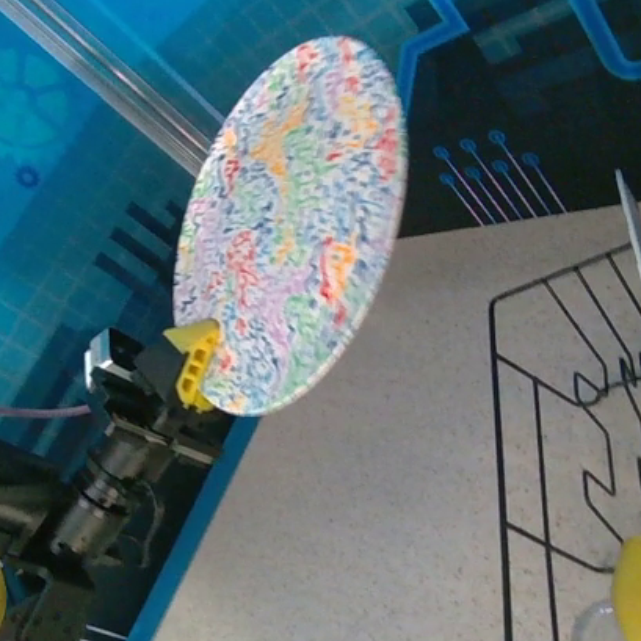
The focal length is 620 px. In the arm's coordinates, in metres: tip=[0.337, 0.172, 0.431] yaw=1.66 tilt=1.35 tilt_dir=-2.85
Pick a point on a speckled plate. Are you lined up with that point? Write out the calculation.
Speckled plate: pixel (300, 190)
Spot straight below the gripper: right of the image
Error right in the image ≈ -0.073 m
Error up in the image ≈ 0.309 m
Image right, in the arm's axes = (cos(yaw), sin(yaw)) = (cos(1.66), sin(1.66)) = (-0.089, 0.996)
Image up, in the arm's axes = (-sin(yaw), cos(yaw)) = (-0.996, -0.089)
Move = error right × image right + error up × image up = -0.073 × (-0.089, 0.996) + 0.309 × (-0.996, -0.089) = (-0.301, -0.100) m
New position = tip + move = (0.337, 0.172) + (-0.301, -0.100) = (0.036, 0.072) m
Distance to move = √((-0.301)² + (-0.100)²) = 0.317 m
Lined up (within 0.02 m)? 0.317 ≥ 0.02, so no
